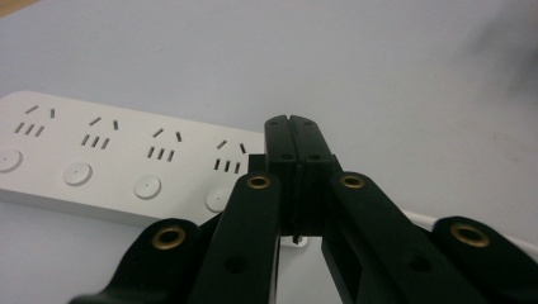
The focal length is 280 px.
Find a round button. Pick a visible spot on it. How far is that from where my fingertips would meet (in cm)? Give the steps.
Where the fingertips would meet: pixel (293, 157), depth ~ 11.2 cm
Round button: pixel (149, 184), depth ~ 16.1 cm
Ahead = object depth - fingertip depth = 16.1 - 11.2 = 4.9 cm
Right of the fingertips ~ -8.0 cm
Down from the fingertips ~ 1.7 cm
Distance = sqrt(ahead**2 + right**2 + down**2) = sqrt(4.9**2 + (-8.0)**2 + 1.7**2) = 9.5 cm
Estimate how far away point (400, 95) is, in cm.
25.5
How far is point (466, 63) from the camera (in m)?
0.285
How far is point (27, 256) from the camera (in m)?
0.165
